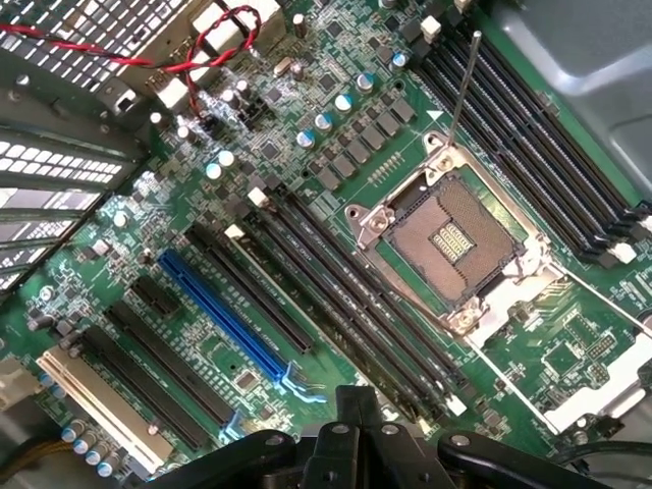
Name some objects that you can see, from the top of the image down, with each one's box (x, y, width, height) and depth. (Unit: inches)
green computer motherboard: [0, 0, 652, 473], 8.2 in
cylindrical capacitor: [292, 13, 16, 26], 7.6 in
cylindrical capacitor: [290, 62, 15, 20], 7.7 in
cylindrical capacitor: [356, 73, 18, 21], 7.8 in
cylindrical capacitor: [221, 89, 20, 21], 7.7 in
cylindrical capacitor: [314, 113, 19, 19], 7.9 in
cylindrical capacitor: [296, 130, 20, 19], 7.9 in
black PCIe slot: [253, 219, 187, 197], 8.7 in
black PCIe slot: [184, 223, 130, 132], 8.1 in
blue PCIe slot: [157, 250, 169, 153], 8.1 in
black RAM slot: [130, 275, 50, 43], 8.2 in
black PCIe slot: [104, 301, 130, 124], 8.2 in
cylindrical capacitor: [28, 315, 28, 17], 8.5 in
black PCIe slot: [80, 327, 130, 124], 8.2 in
white PCI slot: [37, 346, 136, 128], 8.2 in
cylindrical capacitor: [61, 420, 26, 23], 8.7 in
cylindrical capacitor: [72, 431, 26, 23], 8.6 in
cylindrical capacitor: [85, 441, 25, 25], 8.6 in
cylindrical capacitor: [97, 452, 24, 26], 8.6 in

